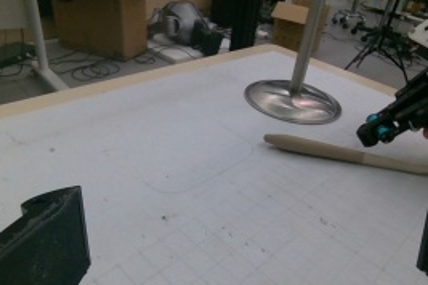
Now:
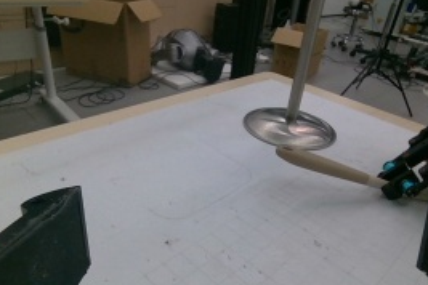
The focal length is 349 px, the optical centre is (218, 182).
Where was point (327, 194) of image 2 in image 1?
[333, 170]
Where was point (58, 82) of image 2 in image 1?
[50, 54]
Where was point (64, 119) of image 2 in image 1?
[54, 89]
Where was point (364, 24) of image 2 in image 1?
[367, 1]
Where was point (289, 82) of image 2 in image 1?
[292, 54]
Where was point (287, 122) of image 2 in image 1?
[291, 95]
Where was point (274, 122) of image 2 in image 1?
[277, 95]
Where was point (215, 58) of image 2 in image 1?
[213, 32]
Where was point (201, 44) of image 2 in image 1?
[199, 17]
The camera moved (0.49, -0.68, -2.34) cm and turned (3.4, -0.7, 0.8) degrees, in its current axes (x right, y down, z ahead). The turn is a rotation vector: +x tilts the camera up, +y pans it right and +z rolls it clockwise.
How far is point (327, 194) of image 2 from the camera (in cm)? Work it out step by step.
Same point in image 1: (333, 170)
Lens distortion: small
Without the rotation = (333, 170) rotated by (-3.4, 0.7, -0.8) degrees = (338, 189)
Shift in x = 338 - 327 = 11 px
Pixels from centre = 338 - 218 = 120 px
Depth = (focal length * move right - pixels from centre * move ahead) / shift = (349 * 0.49 - 120 * (-2.34)) / 11 = (171.01 - (-280.8)) / 11 = 451.81 / 11 = 41.1 cm
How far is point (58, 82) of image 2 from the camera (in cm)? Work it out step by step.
Same point in image 1: (50, 54)
Lens distortion: small
Without the rotation = (50, 54) rotated by (-3.4, 0.7, -0.8) degrees = (57, 80)
Shift in y = 80 - 82 = -2 px, too small to triangulate
Depth by eye ≈ 227.4 cm
